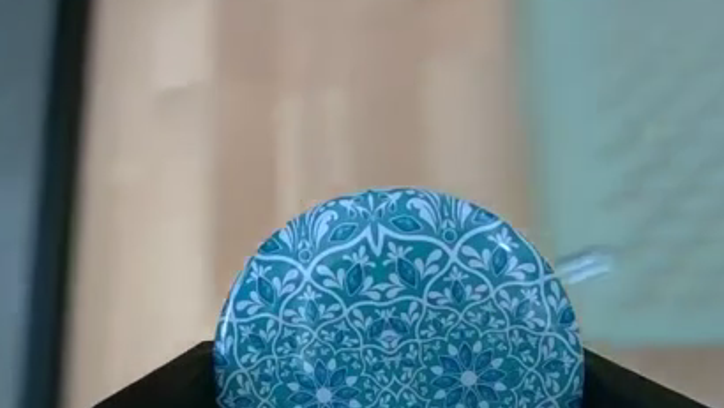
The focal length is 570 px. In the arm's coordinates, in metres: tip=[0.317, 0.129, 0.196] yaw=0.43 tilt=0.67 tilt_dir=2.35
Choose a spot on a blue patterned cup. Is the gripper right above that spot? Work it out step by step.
Blue patterned cup: at (401, 371)
Going straight down, the gripper lands at: (386, 368)
Offset right in the image ~ 0.006 m
Offset up in the image ~ -0.003 m
Image right, in the arm's axes = (cos(yaw), sin(yaw)) = (cos(0.43), sin(0.43)) = (0.909, 0.417)
Image up, in the arm's axes = (-sin(yaw), cos(yaw)) = (-0.417, 0.909)
Move = offset right * image right + offset up * image up = 0.006 * (0.909, 0.417) + (-0.003) * (-0.417, 0.909) = (0.007, 0.000) m
Goal = tip + move = (0.317, 0.129) + (0.007, 0.000) = (0.324, 0.129) m
Length of the move = sqrt(0.007**2 + 0.000**2) = 0.007 m
Lined up (within 0.02 m)? 0.007 < 0.02, so yes
